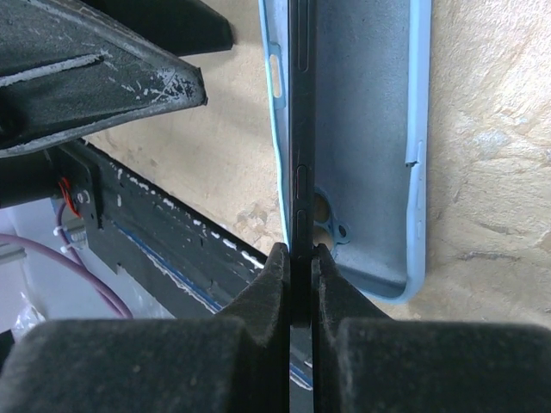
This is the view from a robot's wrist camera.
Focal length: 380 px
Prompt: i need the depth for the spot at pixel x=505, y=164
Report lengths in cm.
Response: The camera is 12.3 cm from the spot at pixel x=505, y=164.

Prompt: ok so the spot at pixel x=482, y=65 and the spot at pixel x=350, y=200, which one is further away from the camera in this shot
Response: The spot at pixel x=350, y=200 is the farther one.

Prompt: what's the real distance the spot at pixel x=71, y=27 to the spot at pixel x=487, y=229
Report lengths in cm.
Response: Roughly 16.1 cm.

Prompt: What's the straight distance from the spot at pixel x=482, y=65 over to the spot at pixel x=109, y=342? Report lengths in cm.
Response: I'd say 13.3 cm.

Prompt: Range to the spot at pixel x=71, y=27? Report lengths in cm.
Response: I'd say 12.8 cm.

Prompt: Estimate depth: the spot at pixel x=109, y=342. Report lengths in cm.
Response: It's about 3.5 cm away.

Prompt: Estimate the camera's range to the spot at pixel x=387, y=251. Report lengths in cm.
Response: 16.7 cm.

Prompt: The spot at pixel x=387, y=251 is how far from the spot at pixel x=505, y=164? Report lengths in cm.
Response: Straight line: 6.3 cm.

